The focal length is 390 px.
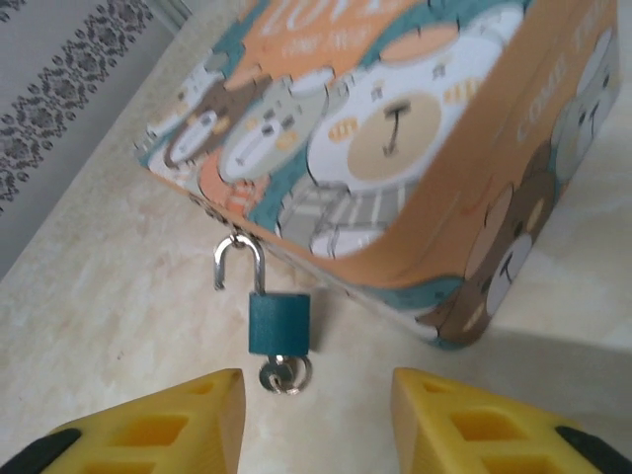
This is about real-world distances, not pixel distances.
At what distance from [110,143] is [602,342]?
0.59 meters

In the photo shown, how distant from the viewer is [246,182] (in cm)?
11.4

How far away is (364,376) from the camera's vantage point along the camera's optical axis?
0.464 ft

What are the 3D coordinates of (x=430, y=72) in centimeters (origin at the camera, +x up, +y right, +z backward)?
(4.0, 2.7, -9.3)

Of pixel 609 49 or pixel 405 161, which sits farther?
pixel 609 49

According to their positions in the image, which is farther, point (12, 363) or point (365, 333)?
point (12, 363)

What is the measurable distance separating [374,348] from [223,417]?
0.08 metres

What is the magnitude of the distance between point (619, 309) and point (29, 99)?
2.388 ft

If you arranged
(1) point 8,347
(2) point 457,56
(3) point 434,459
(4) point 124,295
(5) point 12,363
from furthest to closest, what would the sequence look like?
(1) point 8,347
(5) point 12,363
(4) point 124,295
(2) point 457,56
(3) point 434,459

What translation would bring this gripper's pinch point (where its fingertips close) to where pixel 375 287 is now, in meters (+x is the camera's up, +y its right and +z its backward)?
(0.024, 0.013, 0.002)

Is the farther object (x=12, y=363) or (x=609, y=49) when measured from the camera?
(x=12, y=363)

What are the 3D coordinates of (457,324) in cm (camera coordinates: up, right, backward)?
(-2.4, 4.2, -11.4)

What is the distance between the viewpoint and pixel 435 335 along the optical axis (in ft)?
0.38

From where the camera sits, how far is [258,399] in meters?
0.16

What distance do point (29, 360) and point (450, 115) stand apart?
0.38 m

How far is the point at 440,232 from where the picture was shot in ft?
0.29

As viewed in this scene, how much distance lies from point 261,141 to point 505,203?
74 millimetres

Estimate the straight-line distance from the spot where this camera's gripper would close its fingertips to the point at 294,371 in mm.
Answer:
70

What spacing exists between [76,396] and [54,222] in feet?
1.08

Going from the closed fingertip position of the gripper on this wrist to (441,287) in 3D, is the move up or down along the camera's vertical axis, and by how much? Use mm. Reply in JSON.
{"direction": "up", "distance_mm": 23}

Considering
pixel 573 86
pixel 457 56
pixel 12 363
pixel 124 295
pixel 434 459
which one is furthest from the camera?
pixel 12 363

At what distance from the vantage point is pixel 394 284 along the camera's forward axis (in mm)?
90

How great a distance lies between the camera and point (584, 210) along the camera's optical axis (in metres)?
0.13

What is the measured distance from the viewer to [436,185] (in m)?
0.08

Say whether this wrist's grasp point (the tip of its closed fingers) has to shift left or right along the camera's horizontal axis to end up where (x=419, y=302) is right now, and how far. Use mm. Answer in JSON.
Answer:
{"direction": "right", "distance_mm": 26}

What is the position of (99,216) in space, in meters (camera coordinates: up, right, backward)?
(0.026, -0.227, -0.404)

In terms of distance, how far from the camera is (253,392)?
16.7cm
